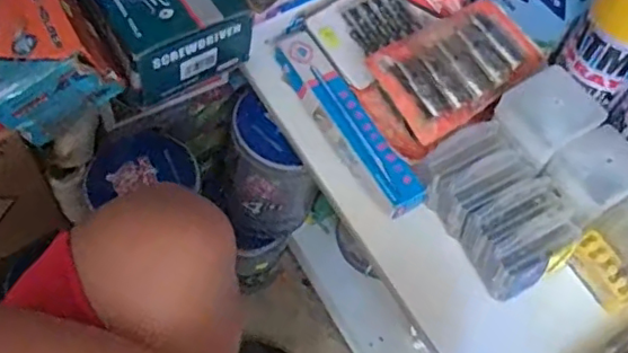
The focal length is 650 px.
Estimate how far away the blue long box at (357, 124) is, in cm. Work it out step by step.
Opposite edges: (282, 37), (414, 208)
Physical size: about 20.5 cm
Size in pixels = sqrt((414 - 282)^2 + (208 - 37)^2) = 216 px
Depth = focal length * physical size / size in pixels = 650 * 20.5 / 216 = 61.7 cm
